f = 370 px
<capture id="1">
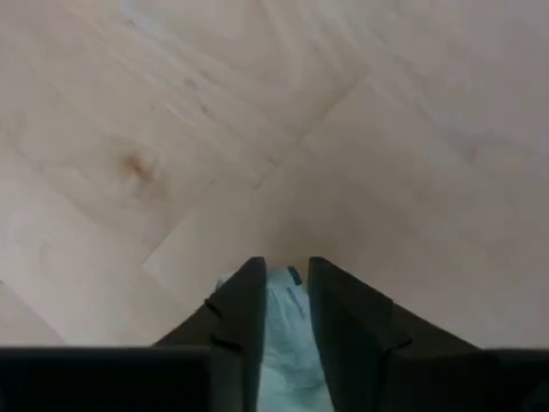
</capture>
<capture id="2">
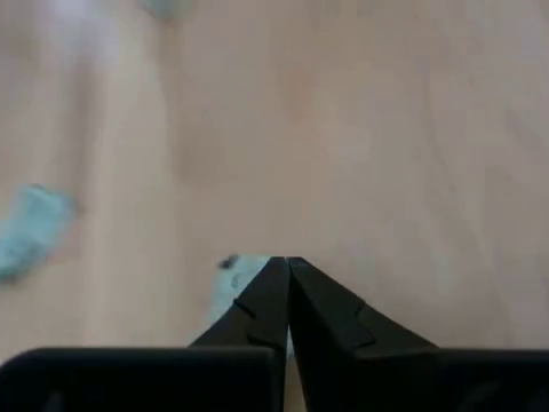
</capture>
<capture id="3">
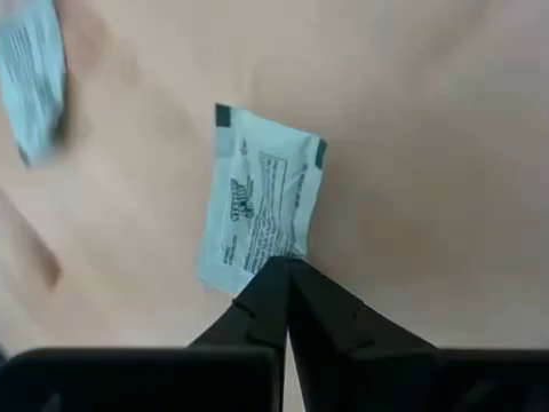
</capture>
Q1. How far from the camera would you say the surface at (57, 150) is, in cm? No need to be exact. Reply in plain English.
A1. The surface at (57, 150) has a depth from the camera of 10 centimetres.

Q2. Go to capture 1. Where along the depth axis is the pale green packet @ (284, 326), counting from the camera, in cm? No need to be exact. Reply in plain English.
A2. The depth of the pale green packet @ (284, 326) is 12 centimetres.

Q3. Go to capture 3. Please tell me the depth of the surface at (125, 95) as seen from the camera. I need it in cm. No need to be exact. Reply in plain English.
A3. The surface at (125, 95) has a depth from the camera of 9 centimetres.

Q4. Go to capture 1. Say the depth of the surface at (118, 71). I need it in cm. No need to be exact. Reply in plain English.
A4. The surface at (118, 71) sits 11 centimetres from the camera.

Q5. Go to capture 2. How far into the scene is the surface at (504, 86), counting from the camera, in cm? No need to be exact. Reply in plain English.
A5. Judging by eye, the surface at (504, 86) is 13 centimetres from the camera.

